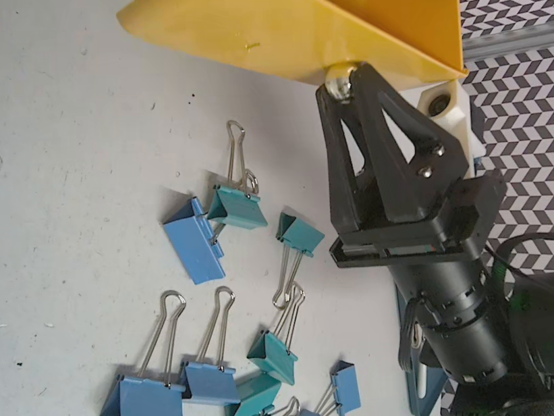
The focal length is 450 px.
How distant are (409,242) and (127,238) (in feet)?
0.59

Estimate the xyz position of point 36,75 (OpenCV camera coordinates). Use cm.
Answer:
(-13.3, -6.9, 26.0)

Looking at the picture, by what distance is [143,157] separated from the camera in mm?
316

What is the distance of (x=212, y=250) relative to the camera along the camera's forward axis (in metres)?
0.34

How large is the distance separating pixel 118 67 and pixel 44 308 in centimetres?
14.5

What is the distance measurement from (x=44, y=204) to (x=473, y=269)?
9.94 inches

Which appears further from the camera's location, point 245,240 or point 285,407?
point 285,407

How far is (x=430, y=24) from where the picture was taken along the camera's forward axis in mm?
319

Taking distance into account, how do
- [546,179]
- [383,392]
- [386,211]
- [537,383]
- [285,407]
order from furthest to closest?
1. [546,179]
2. [383,392]
3. [285,407]
4. [537,383]
5. [386,211]

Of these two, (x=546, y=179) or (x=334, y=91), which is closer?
(x=334, y=91)

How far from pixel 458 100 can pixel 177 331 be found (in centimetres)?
25.3

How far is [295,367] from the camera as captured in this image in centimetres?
45.3

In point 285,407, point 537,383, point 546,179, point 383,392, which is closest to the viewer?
point 537,383

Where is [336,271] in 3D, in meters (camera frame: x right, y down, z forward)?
(0.071, 0.067, 0.516)

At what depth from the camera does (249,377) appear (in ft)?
1.32

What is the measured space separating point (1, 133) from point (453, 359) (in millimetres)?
295

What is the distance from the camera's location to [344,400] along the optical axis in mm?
511

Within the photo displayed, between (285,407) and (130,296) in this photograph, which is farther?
(285,407)

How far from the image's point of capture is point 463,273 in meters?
0.27

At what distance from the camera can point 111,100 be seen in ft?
0.97

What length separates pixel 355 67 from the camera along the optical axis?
24.3cm

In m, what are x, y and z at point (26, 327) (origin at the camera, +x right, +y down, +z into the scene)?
(-0.134, 0.060, 0.259)

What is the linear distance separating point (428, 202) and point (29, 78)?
228 millimetres
